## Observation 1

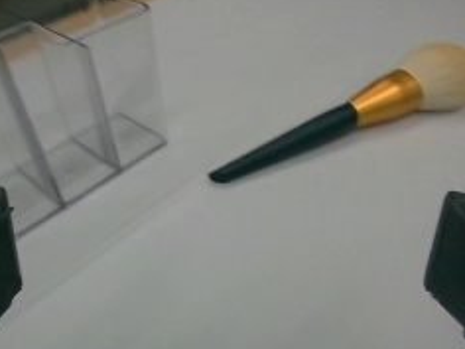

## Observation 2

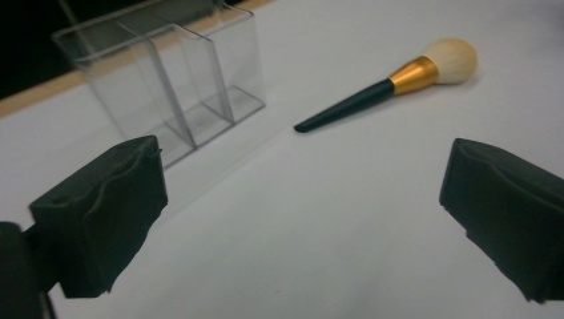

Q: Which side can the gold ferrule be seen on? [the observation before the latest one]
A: Right.
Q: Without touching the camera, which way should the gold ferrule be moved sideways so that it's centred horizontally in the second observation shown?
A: Left.
